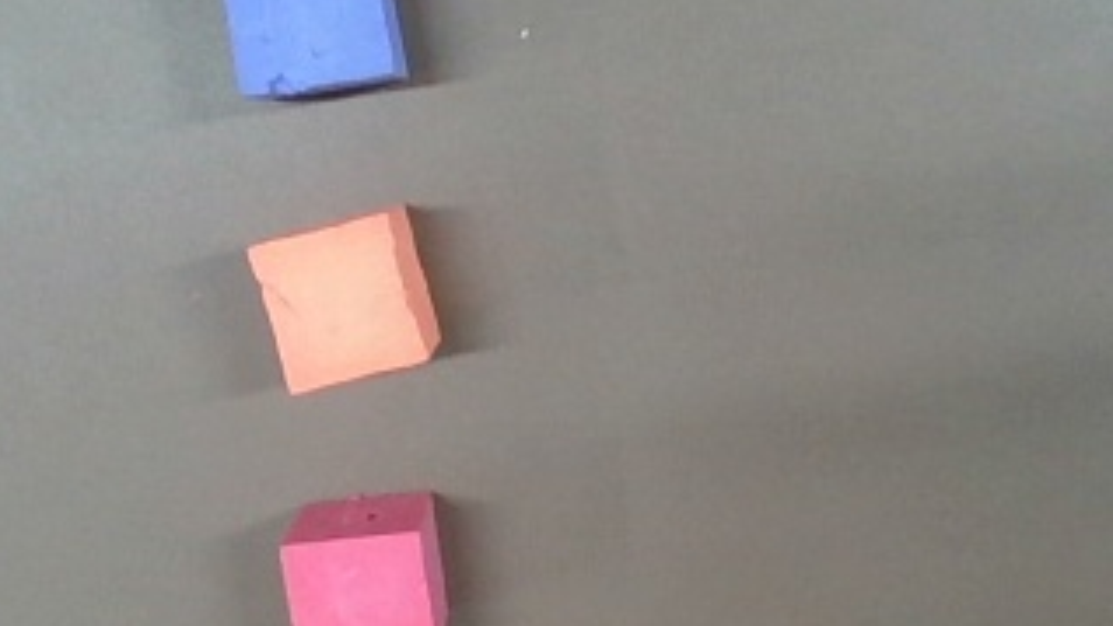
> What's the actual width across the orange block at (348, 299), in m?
0.065 m.
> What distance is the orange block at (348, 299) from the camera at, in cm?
54.1 cm.
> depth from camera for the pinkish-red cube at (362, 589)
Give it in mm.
571 mm.
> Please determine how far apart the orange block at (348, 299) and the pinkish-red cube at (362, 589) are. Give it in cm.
12.3 cm.
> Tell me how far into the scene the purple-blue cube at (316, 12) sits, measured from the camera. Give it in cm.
52.3 cm.
